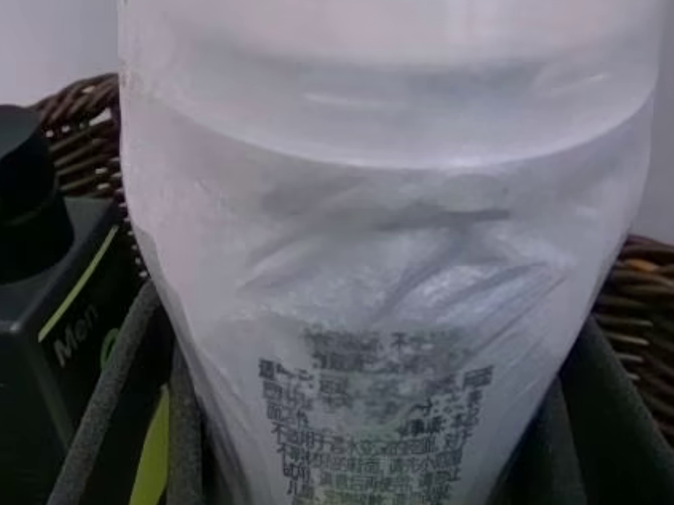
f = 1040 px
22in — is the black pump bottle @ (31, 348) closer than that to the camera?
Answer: Yes
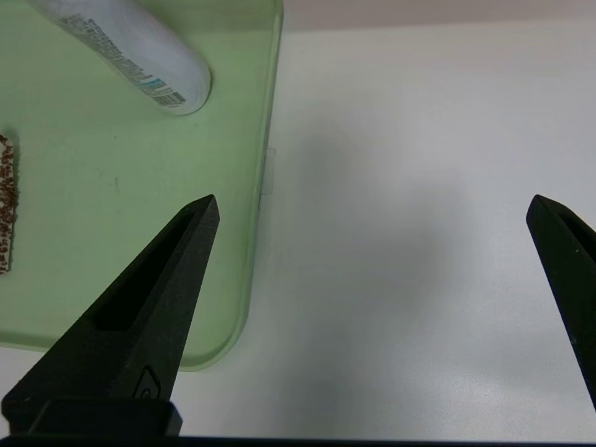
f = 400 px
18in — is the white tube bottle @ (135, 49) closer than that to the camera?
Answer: Yes
